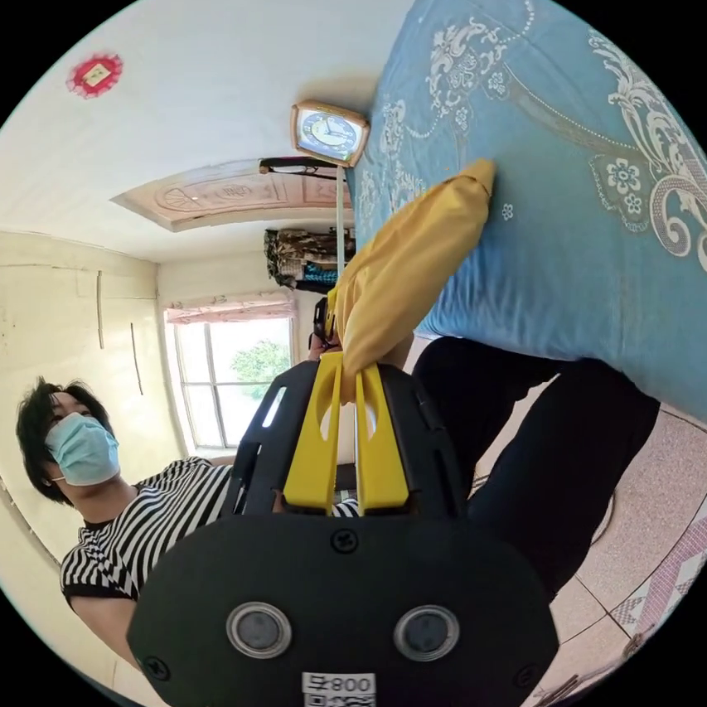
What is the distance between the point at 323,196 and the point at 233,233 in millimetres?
1358

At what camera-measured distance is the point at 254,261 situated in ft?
10.921

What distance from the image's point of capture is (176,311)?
3296mm

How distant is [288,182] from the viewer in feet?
5.522

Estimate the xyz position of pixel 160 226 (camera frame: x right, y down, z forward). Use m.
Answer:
(-2.195, -1.491, 1.870)

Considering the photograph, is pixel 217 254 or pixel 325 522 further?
pixel 217 254

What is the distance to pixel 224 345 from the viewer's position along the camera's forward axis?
3.702m

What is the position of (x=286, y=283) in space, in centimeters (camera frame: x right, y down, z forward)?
(-85.5, -90.7, 283.5)

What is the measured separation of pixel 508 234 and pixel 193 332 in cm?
452.2

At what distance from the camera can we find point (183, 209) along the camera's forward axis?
70.40 inches

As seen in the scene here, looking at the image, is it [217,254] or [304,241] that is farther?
[217,254]

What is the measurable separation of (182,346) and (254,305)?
170.3 cm

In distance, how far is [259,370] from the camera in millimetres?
3930

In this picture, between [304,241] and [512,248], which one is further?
[304,241]

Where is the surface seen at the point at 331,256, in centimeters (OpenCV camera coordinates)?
(-25.3, -112.7, 257.1)

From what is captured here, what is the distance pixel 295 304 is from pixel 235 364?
1.555 m

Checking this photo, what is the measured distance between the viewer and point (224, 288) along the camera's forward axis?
3.353 metres

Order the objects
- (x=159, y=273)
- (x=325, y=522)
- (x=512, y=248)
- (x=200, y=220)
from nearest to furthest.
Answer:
(x=325, y=522)
(x=512, y=248)
(x=200, y=220)
(x=159, y=273)

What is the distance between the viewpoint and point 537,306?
0.237 metres

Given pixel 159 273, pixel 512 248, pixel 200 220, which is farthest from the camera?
pixel 159 273

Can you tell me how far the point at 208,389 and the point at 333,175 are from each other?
403.9 cm

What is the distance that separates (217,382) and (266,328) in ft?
4.645

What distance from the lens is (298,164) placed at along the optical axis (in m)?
1.286
